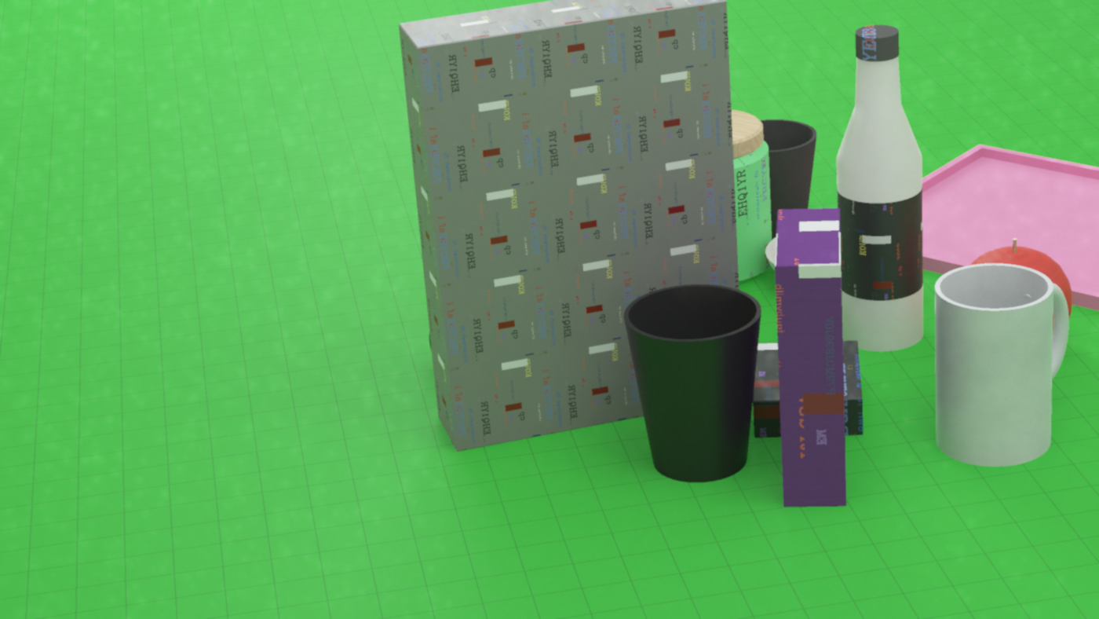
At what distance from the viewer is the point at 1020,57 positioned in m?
2.296

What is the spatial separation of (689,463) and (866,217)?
0.246 metres

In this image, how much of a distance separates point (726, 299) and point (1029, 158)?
54.2 cm

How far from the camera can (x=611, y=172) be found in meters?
1.583

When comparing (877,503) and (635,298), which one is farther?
(635,298)

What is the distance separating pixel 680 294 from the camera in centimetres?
159.0

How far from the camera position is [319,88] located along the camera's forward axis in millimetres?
2363

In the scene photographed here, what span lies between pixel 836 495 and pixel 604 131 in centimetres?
28.1

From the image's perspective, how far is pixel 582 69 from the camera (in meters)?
1.550

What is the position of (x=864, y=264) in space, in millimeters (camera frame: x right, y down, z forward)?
(224, -32, 1704)

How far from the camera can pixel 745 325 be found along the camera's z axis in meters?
1.574

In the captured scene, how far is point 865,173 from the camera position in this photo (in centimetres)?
167.5

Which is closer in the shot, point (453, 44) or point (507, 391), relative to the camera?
point (453, 44)

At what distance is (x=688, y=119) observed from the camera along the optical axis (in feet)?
5.193

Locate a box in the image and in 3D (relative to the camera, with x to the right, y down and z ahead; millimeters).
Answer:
(811, 357), at (162, 29, 1483)

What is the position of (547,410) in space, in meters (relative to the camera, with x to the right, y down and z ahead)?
(-0.001, 0.069, 1.638)

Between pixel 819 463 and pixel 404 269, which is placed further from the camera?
pixel 404 269

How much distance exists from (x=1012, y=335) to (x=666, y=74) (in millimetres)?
280

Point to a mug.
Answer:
(997, 362)
